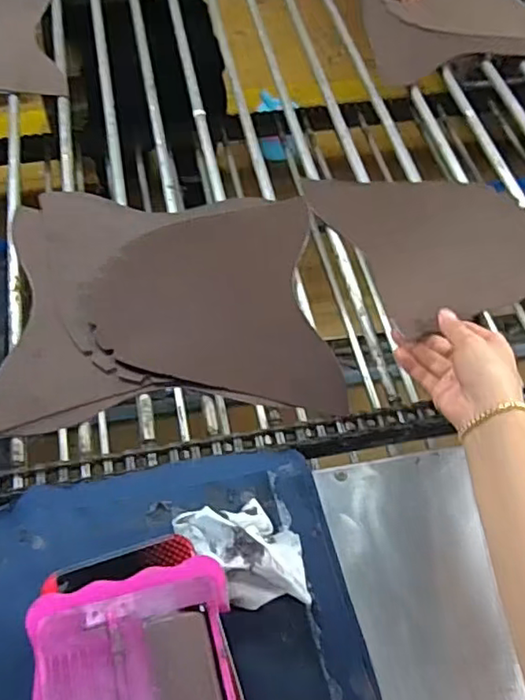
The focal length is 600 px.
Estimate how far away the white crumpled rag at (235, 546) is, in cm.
44.4
